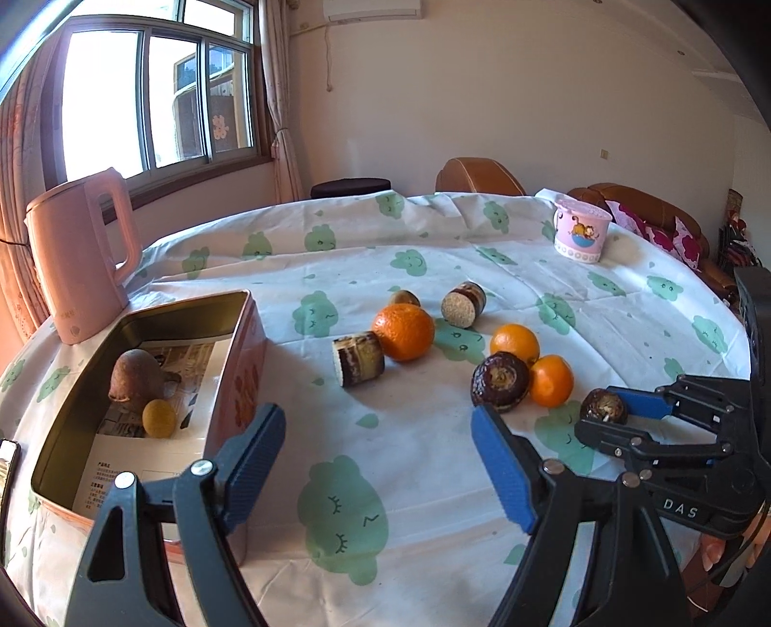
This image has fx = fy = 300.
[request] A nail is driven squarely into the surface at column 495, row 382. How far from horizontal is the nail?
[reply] 65°
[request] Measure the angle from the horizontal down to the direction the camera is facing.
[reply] 34°
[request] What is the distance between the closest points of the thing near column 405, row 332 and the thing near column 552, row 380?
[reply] 7.3 centimeters
